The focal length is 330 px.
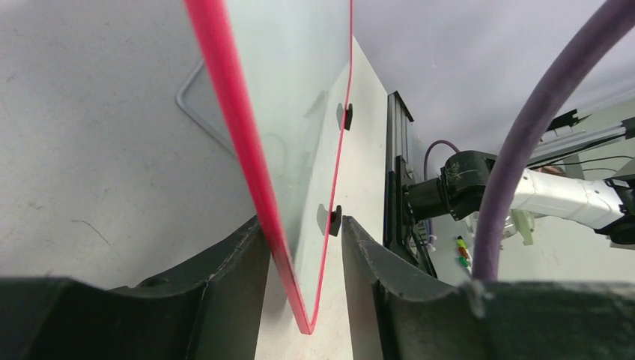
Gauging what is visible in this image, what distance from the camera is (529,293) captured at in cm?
3.3

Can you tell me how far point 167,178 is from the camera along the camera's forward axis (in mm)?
194

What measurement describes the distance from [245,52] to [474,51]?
718 millimetres

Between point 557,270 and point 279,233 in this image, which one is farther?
point 557,270

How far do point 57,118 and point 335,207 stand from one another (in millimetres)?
250

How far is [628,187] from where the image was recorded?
502mm

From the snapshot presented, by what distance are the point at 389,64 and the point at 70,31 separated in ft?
2.078

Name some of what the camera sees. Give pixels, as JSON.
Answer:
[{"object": "whiteboard", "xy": [299, 112]}]

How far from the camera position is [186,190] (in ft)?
0.666

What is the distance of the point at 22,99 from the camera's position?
145 millimetres

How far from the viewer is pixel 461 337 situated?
31 mm

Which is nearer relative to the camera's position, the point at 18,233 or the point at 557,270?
the point at 18,233

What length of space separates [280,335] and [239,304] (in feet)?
0.519

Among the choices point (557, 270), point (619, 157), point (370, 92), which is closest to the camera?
point (370, 92)

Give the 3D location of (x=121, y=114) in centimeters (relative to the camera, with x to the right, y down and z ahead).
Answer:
(-11.0, -3.9, 18.2)

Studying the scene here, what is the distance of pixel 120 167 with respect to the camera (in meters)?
0.173

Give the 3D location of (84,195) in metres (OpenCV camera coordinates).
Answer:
(-0.111, 0.005, 0.154)

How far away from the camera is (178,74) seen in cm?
22.6
